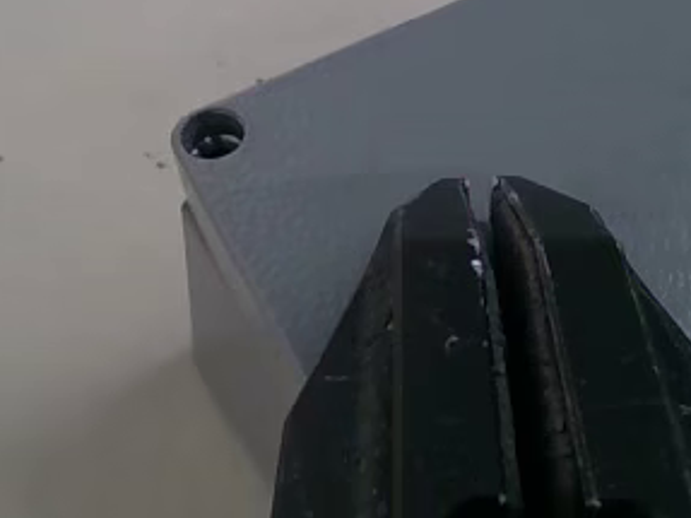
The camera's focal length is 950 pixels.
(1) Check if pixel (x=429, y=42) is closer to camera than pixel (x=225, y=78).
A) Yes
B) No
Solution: A)
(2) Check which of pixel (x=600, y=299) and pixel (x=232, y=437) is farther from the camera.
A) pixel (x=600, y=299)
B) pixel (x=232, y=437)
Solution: B)
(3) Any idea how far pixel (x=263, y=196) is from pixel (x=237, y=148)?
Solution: 1 cm.
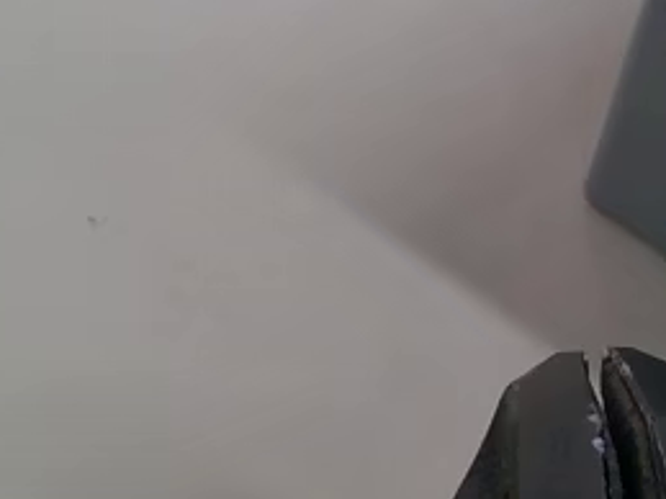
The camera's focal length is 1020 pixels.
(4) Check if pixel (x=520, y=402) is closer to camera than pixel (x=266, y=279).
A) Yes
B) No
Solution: A)
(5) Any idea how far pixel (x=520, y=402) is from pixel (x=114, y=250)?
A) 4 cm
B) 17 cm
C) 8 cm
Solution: C)
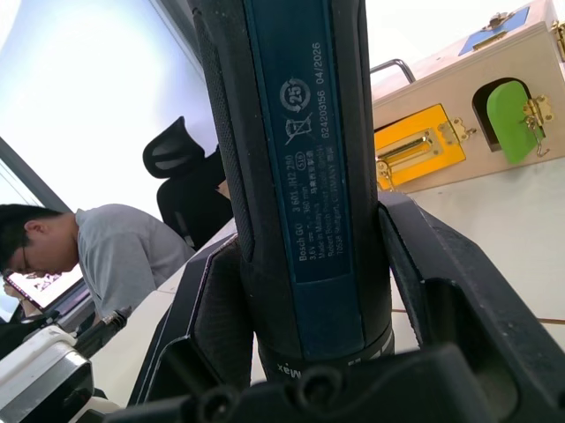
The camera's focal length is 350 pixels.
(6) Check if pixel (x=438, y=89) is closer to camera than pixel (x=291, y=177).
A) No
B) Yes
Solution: A)
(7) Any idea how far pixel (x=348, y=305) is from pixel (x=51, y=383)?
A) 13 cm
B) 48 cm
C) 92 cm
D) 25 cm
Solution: A)
